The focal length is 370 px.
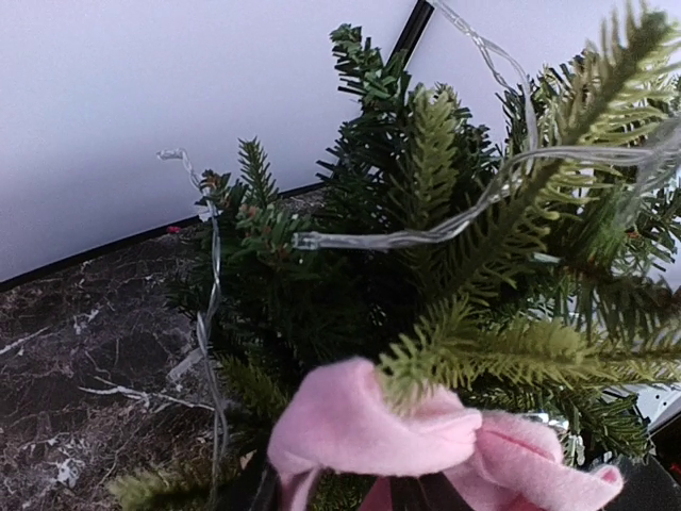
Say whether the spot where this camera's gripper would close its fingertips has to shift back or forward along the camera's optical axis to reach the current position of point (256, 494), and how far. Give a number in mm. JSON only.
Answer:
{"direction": "back", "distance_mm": 29}

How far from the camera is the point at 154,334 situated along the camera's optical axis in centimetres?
39.5

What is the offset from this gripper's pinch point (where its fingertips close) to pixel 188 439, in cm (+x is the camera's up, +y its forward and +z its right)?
(-13.3, 23.2, -14.9)

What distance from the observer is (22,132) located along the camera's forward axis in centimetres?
27.8

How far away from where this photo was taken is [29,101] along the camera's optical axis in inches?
10.35

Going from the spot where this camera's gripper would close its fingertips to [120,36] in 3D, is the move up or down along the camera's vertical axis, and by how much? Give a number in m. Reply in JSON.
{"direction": "up", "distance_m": 0.292}

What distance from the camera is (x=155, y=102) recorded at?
1.298 feet

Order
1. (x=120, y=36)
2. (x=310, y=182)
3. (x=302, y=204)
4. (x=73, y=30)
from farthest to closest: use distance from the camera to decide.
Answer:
(x=310, y=182) > (x=302, y=204) > (x=120, y=36) > (x=73, y=30)

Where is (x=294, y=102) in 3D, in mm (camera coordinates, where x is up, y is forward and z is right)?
(268, 595, -65)

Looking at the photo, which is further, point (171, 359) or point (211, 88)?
point (211, 88)

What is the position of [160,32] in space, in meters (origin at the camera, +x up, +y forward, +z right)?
(0.257, 0.332, -0.196)

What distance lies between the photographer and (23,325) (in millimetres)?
317

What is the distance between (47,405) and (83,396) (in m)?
0.04

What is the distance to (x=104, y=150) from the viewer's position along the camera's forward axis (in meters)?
0.38

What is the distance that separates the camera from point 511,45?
1.849 ft

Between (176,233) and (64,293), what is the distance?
200mm

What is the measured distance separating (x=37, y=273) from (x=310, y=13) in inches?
21.24

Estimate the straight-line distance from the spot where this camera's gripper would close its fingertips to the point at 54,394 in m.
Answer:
0.36

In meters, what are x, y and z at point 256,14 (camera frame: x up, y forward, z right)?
(0.324, 0.408, -0.100)

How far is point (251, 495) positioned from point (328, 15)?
0.61 meters

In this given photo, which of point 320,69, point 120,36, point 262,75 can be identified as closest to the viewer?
point 120,36

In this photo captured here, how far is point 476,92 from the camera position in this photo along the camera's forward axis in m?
0.64

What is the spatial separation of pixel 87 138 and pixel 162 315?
9.33 inches

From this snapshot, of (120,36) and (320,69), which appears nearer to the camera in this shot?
(120,36)

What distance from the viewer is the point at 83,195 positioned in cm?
39.6

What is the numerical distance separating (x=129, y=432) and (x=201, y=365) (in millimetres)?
119

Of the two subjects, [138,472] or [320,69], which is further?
[320,69]
